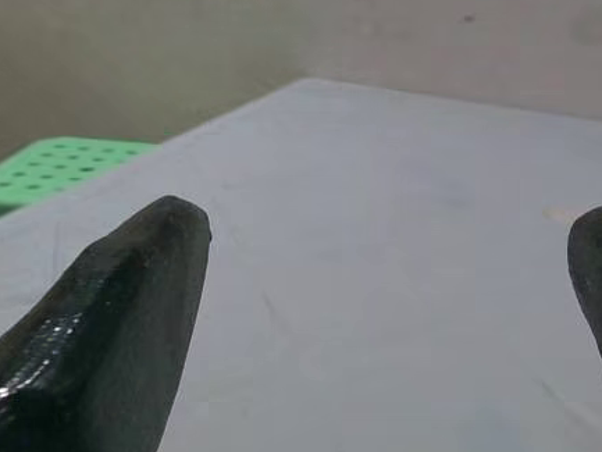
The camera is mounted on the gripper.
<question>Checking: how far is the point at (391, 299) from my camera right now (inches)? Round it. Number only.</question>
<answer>13</answer>
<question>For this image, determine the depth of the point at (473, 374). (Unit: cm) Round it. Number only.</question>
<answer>27</answer>
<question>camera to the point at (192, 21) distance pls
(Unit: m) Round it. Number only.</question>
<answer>0.95</answer>
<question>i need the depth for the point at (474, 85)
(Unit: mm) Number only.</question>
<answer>860</answer>
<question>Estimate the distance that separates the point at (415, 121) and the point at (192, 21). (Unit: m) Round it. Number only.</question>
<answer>0.43</answer>
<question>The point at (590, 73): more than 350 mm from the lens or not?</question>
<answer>Yes</answer>
